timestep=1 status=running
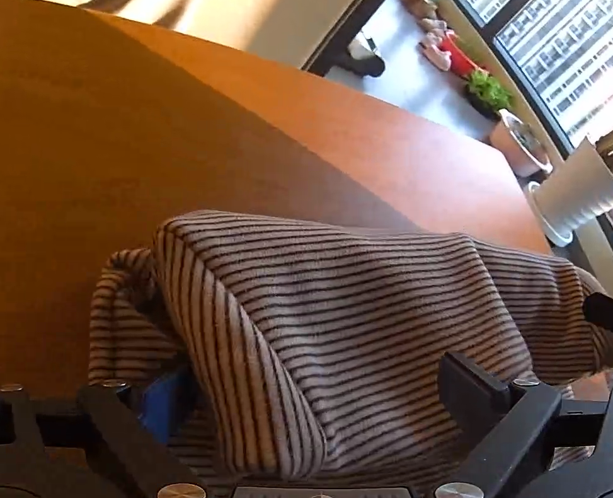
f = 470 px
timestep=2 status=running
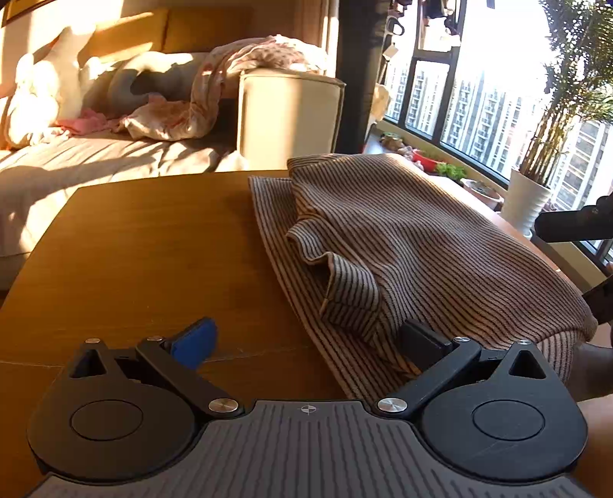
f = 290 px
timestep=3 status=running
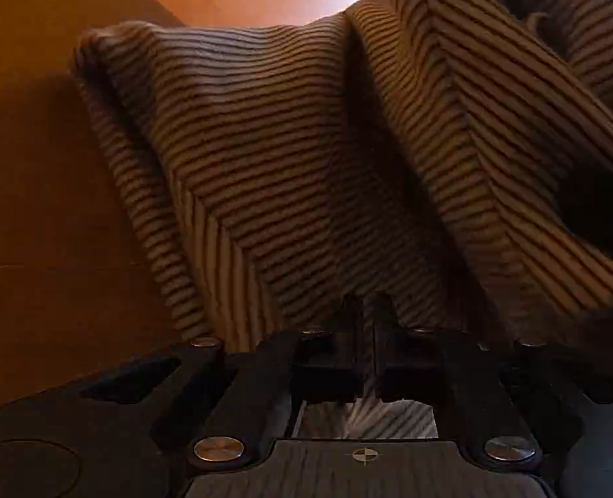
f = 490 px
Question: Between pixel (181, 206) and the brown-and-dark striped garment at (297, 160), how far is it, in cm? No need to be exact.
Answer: ~4 centimetres

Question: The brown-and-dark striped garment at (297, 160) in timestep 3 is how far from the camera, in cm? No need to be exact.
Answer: ~14 centimetres

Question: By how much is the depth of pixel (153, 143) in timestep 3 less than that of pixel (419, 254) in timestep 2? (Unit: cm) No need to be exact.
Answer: 3 centimetres

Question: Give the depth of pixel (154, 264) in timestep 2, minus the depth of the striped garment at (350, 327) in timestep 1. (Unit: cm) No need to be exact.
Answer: 4 centimetres

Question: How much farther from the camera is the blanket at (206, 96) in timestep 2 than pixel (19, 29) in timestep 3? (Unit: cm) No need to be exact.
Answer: 43 centimetres

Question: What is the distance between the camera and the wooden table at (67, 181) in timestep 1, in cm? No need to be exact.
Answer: ~20 centimetres

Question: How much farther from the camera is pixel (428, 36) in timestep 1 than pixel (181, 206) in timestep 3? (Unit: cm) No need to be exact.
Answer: 222 centimetres

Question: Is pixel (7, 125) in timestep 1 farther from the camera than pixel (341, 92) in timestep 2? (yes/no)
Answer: No

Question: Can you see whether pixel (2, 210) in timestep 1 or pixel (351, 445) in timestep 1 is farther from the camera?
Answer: Pixel (2, 210) in timestep 1

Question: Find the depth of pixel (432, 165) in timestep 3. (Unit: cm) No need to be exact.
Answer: ~13 centimetres

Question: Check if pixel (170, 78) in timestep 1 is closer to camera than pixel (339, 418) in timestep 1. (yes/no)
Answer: No

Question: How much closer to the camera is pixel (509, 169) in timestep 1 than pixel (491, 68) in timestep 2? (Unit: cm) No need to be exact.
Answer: 123 centimetres

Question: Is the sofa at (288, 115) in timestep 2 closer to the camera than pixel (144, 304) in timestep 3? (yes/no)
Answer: No

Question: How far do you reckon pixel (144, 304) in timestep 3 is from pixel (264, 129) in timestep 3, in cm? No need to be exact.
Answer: ~7 centimetres

